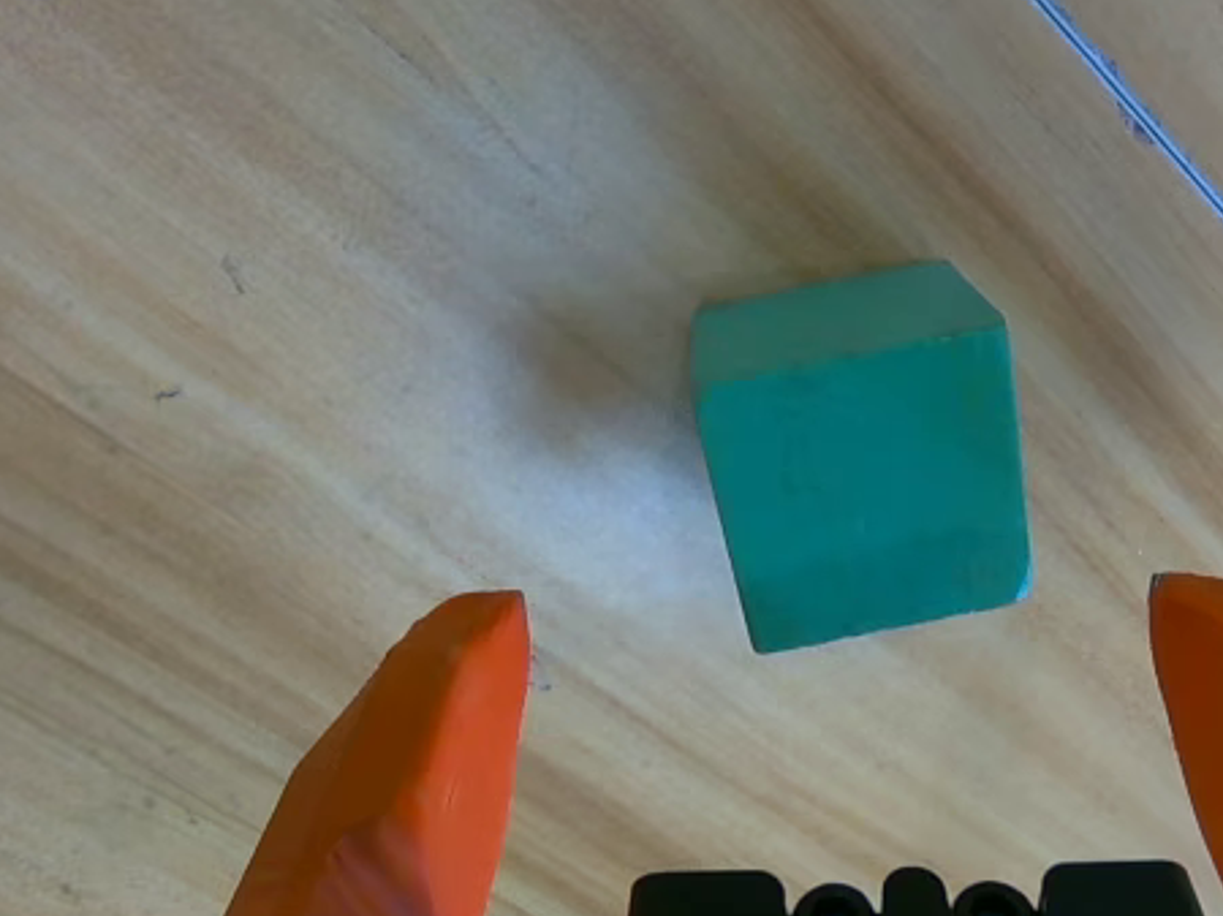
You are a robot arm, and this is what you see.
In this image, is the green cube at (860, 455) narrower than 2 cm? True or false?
False.

